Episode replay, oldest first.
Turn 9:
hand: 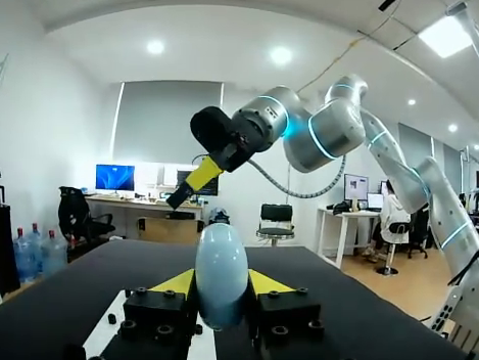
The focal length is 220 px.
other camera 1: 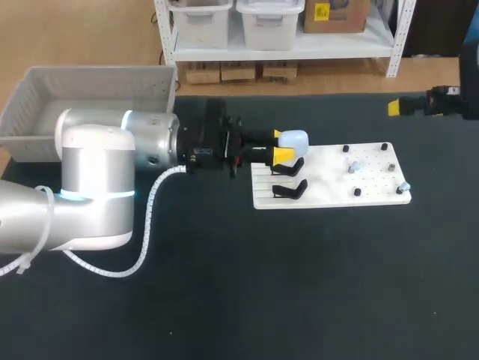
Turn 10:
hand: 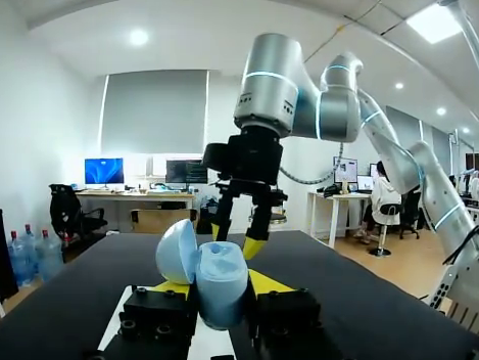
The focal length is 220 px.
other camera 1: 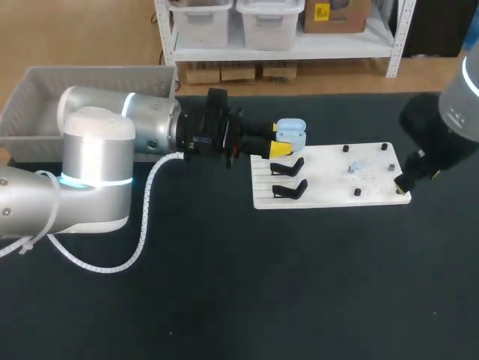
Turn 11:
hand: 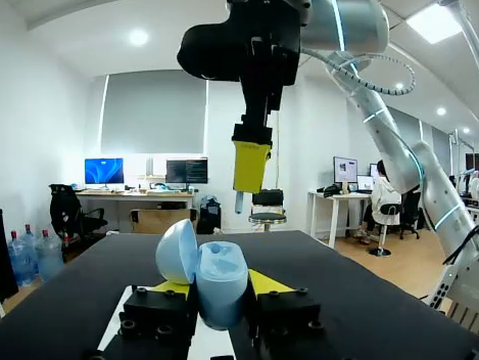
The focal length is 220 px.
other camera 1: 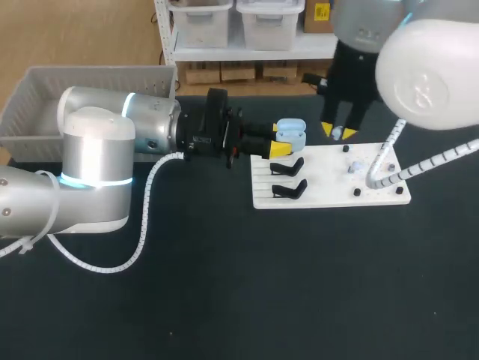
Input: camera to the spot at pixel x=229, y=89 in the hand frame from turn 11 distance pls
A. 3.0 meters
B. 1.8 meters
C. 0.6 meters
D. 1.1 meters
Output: A. 3.0 meters
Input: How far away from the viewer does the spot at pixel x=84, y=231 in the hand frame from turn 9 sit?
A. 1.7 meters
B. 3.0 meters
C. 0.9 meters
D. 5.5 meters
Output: A. 1.7 meters
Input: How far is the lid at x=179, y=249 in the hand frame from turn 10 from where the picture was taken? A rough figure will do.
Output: 0.1 meters
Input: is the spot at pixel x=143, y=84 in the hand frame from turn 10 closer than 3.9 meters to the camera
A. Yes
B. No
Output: A. Yes
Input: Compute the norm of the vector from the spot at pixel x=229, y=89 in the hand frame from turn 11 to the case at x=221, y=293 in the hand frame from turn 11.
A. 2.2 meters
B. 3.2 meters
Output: B. 3.2 meters
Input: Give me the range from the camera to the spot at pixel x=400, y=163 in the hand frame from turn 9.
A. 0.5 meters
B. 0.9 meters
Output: A. 0.5 meters
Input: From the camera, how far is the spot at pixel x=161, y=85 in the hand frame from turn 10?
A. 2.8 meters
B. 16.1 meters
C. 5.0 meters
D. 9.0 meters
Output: A. 2.8 meters
